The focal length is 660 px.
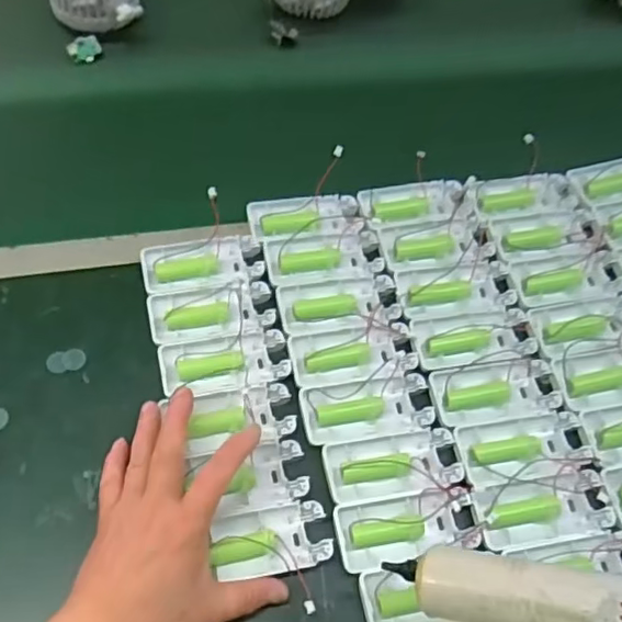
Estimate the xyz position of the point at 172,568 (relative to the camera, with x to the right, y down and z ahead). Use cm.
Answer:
(-8.1, 15.1, 36.7)

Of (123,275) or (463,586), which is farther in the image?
(123,275)

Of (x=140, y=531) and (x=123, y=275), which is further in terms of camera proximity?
(x=123, y=275)

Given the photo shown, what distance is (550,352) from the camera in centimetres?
52.8

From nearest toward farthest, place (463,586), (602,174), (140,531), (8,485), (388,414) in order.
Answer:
(463,586), (140,531), (8,485), (388,414), (602,174)

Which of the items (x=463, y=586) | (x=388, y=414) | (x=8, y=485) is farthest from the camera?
(x=388, y=414)

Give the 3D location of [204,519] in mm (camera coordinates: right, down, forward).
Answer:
(-65, 128, 388)

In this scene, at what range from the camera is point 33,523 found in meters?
0.420

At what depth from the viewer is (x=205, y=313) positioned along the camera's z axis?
509mm

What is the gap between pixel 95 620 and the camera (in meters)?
0.340

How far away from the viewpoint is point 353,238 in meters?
0.564

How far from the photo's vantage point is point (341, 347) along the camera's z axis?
19.87 inches

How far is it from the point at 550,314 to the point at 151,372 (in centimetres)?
32.5

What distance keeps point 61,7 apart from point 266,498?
1.795ft

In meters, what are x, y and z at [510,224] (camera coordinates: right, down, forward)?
(0.174, -0.074, 0.602)

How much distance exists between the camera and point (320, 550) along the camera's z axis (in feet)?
1.384

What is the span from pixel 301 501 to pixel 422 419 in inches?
4.40

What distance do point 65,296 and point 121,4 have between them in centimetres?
34.1

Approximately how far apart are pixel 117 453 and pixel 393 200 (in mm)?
327

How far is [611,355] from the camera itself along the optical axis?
1.762 feet

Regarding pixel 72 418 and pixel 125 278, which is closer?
pixel 72 418

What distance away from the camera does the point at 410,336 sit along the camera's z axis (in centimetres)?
52.1

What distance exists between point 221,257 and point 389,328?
0.148m
